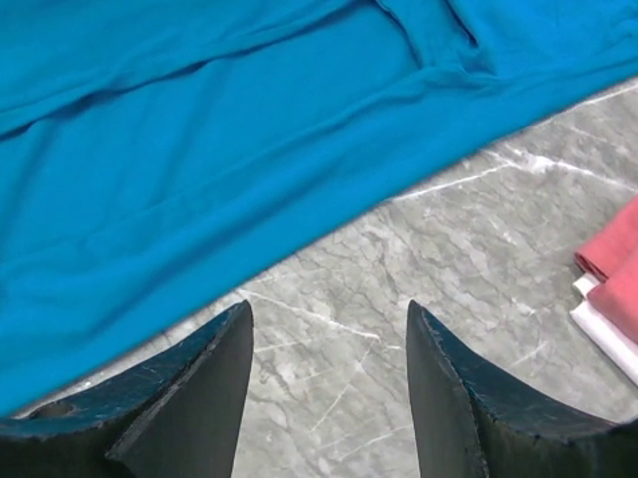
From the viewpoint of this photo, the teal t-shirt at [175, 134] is 34.1 cm away.
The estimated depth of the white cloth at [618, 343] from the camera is 31.8 cm.
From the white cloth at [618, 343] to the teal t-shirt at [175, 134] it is 30.8 cm.
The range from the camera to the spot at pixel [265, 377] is 31.3 cm.
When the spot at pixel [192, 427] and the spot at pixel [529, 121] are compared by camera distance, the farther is the spot at pixel [529, 121].
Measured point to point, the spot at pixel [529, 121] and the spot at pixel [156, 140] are 25.1 cm apart.
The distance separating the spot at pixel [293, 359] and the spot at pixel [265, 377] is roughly 2.0 cm.
